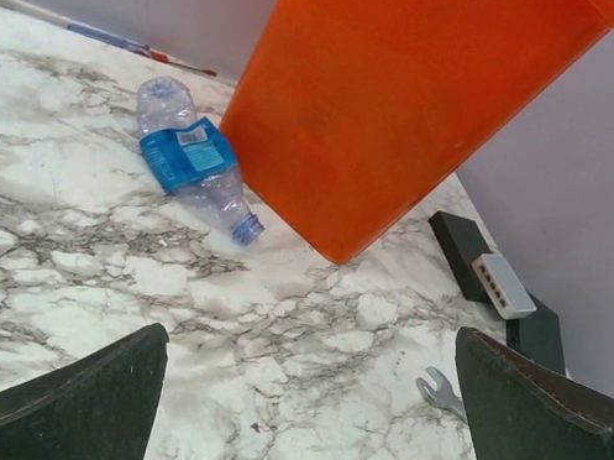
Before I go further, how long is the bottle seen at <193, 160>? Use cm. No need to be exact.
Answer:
about 20 cm
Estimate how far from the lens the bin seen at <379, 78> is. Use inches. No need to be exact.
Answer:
about 18 in
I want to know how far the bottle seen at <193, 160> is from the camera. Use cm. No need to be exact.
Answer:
about 52 cm
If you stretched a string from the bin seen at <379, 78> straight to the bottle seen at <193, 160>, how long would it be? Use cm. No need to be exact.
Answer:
about 21 cm
